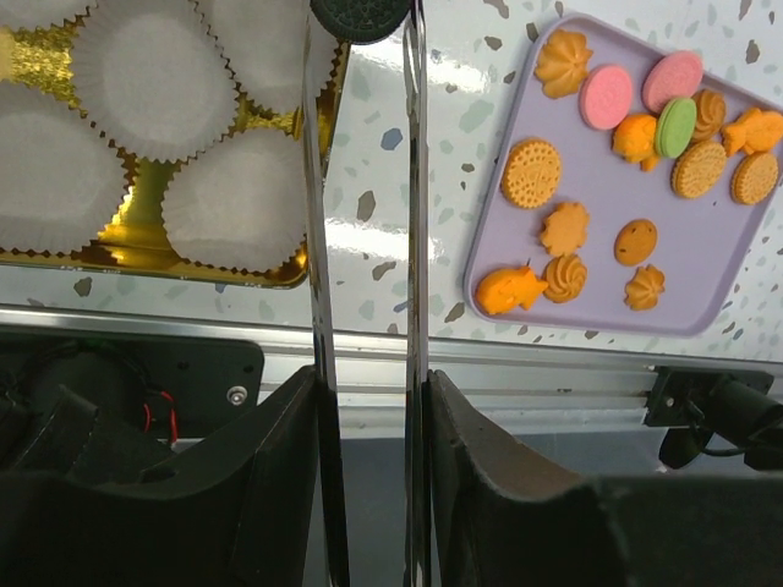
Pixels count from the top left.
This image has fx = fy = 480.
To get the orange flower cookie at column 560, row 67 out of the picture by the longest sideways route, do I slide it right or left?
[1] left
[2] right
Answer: 1
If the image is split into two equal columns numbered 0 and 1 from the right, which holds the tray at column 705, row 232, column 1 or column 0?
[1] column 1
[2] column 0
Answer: 2
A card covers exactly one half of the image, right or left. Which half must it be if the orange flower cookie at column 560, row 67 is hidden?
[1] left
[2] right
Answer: 2
